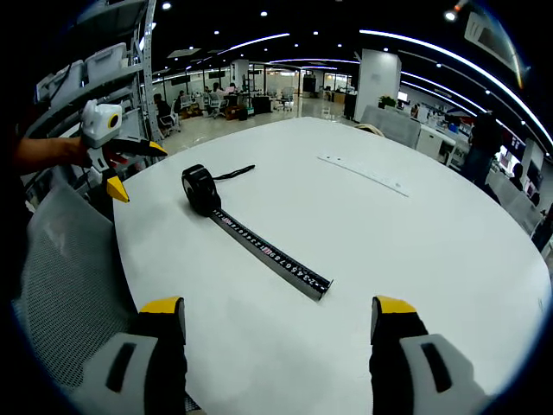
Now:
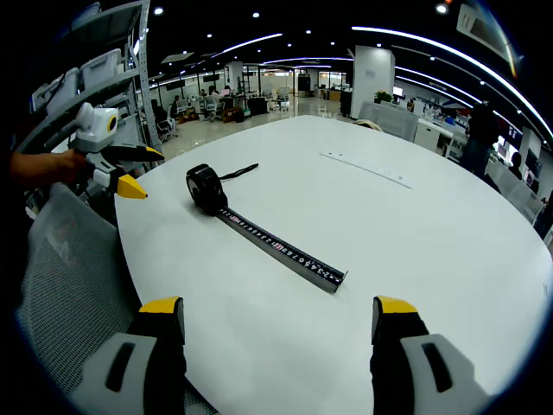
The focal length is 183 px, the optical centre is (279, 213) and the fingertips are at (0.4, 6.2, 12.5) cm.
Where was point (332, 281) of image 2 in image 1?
[317, 288]
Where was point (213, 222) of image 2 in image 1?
[207, 223]
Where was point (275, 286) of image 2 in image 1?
[261, 290]
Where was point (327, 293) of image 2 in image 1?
[312, 300]
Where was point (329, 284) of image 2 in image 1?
[314, 292]
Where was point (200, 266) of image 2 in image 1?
[191, 267]
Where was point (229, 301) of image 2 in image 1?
[223, 303]
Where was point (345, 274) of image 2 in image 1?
[330, 282]
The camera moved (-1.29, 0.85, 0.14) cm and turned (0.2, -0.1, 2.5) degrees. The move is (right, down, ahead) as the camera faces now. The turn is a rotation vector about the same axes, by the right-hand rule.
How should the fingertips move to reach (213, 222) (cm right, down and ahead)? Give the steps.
In image 1: (207, 223)
Lens distortion: small
With the camera's turn undone = (207, 223) rotated by (-0.2, 0.1, -2.5) degrees = (208, 227)
Shift in x = 208 - 213 = -5 px, too small to triangulate
Depth ≈ 31.6 cm
Right of the camera ≈ -11.9 cm
Down from the camera ≈ 1.6 cm
Offset = (right, down, depth) - fingertips = (-11.9, 1.6, 31.6) - (0.4, 6.2, 12.5) = (-12.3, -4.6, 19.1) cm
Is that point where the fingertips would close? no
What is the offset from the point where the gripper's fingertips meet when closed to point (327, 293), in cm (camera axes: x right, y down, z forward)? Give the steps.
In image 1: (312, 300)
Lens distortion: small
With the camera's turn undone = (312, 300) rotated by (-0.2, 0.1, -2.5) degrees = (316, 299)
Shift in x = 316 - 327 = -11 px
Pixels from centre = 316 - 279 = 37 px
Depth = (focal length · move right - pixels from centre · move ahead) / shift = (183 · (-1.29) - 37 · 0.14) / (-11) = (-236.07 - 5.18) / (-11) = -241.25 / (-11) = 21.9 cm
Right of the camera ≈ 6.2 cm
Down from the camera ≈ 10.5 cm
Offset = (right, down, depth) - fingertips = (6.2, 10.5, 21.9) - (0.4, 6.2, 12.5) = (5.8, 4.3, 9.4) cm
Is that point where the fingertips would close? no
